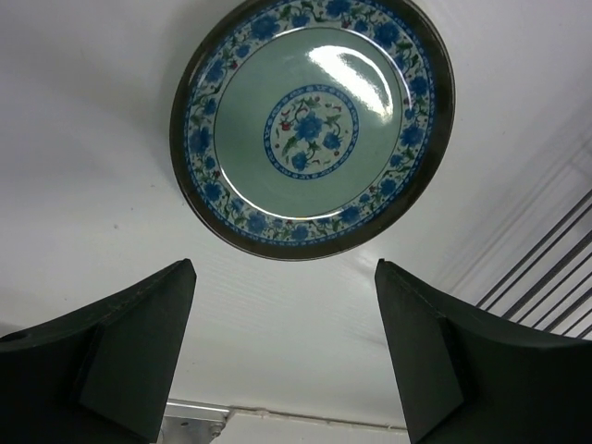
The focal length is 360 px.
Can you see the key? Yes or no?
No.
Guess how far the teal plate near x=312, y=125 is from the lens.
About 194 millimetres.
